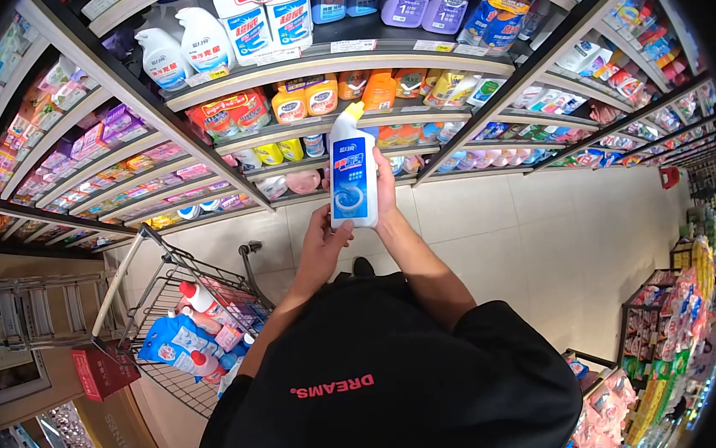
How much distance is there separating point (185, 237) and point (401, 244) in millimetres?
1590

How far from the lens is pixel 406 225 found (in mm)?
458

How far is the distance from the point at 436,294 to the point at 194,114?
2.280 feet

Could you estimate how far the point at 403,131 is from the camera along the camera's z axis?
98.5 cm

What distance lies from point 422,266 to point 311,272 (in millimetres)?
187

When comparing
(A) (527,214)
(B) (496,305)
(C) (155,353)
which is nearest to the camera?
(B) (496,305)

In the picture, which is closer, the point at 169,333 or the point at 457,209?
the point at 169,333

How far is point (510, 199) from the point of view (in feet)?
5.685

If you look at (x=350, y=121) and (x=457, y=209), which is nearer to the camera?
(x=350, y=121)

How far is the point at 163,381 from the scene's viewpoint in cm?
59.5

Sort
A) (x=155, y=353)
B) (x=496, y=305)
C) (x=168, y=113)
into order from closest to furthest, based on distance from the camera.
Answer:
(x=496, y=305)
(x=168, y=113)
(x=155, y=353)

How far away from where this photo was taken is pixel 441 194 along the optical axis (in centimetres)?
170.2

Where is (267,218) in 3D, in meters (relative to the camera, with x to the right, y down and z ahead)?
(-0.564, -0.034, 1.556)

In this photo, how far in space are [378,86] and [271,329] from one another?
2.092 ft

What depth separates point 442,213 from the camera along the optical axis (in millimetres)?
1690

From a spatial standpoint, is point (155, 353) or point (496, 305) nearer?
point (496, 305)

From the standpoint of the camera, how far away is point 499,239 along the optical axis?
1.707m

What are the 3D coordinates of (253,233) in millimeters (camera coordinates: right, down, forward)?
(-637, 58, 1508)

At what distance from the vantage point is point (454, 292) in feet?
1.347

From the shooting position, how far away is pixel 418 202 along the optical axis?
166.4 centimetres

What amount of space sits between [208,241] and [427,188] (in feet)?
4.801

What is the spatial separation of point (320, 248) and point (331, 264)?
3.1 cm

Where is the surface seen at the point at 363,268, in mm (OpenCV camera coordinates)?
(31, 256, 1500)
